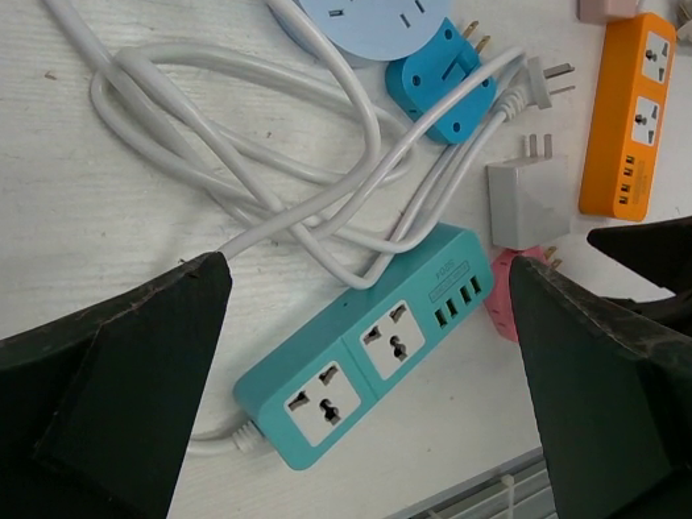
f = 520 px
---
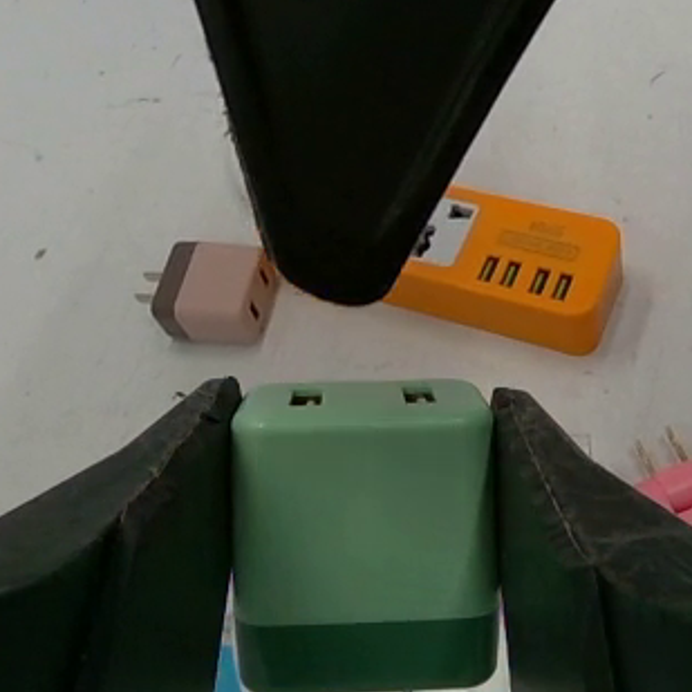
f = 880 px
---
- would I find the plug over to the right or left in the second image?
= left
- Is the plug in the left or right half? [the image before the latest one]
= right
